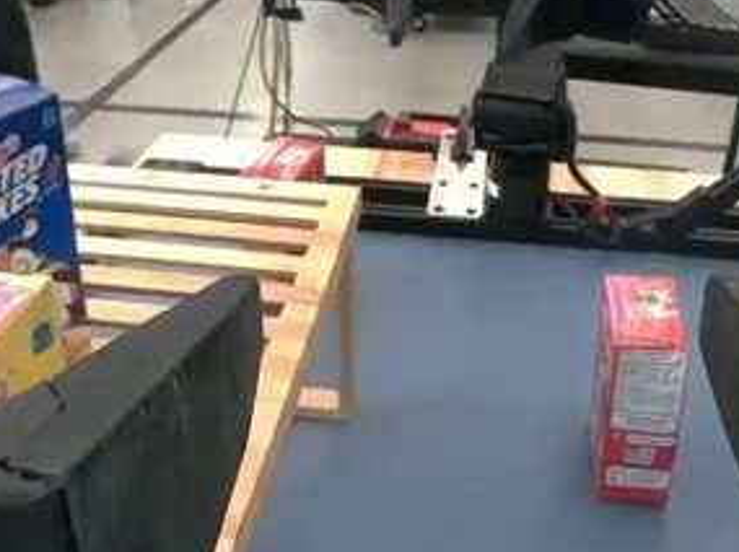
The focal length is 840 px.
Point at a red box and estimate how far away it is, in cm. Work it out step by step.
Position in the image: (641, 335)
Endpoints: (629, 502), (650, 277)
Size in the image = √((650 − 629)² + (502 − 277)²) = 226 px
Actual size ≈ 13.4 cm
Distance from the camera = focal length × actual size ÷ size in the image = 840 × 13.4 ÷ 226 = 49.8 cm
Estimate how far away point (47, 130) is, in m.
0.302
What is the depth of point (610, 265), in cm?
74.1
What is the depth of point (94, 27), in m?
4.025
